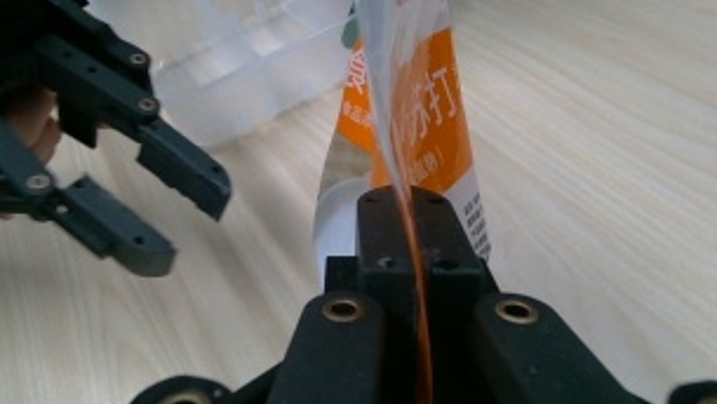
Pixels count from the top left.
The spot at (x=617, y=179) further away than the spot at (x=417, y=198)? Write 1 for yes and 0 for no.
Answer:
1
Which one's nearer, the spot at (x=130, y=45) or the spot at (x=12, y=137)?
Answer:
The spot at (x=12, y=137), I think.
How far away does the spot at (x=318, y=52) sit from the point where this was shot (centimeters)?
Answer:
The spot at (x=318, y=52) sits about 31.8 centimeters away.
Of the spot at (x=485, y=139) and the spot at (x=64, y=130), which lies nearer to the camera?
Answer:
The spot at (x=64, y=130) is closest.
